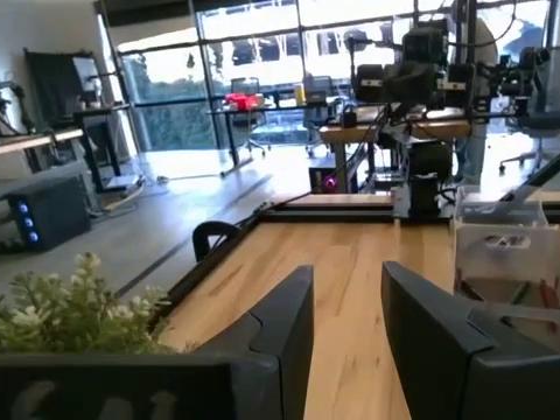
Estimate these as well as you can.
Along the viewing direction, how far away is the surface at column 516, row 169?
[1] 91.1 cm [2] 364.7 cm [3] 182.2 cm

2

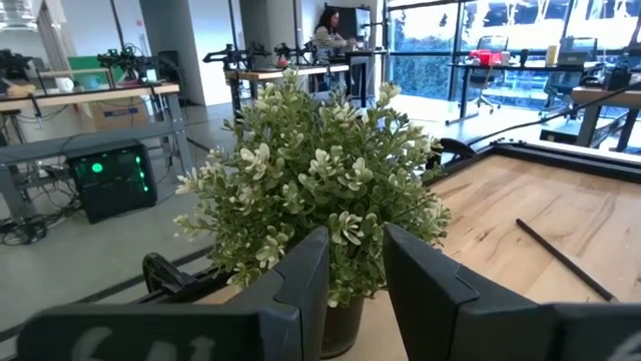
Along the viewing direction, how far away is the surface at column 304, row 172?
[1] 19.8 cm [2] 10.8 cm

1

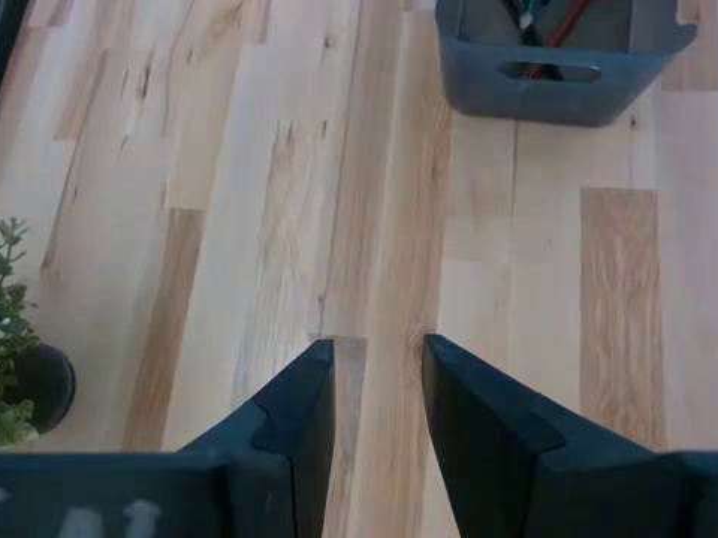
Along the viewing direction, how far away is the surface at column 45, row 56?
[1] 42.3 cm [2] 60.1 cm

1

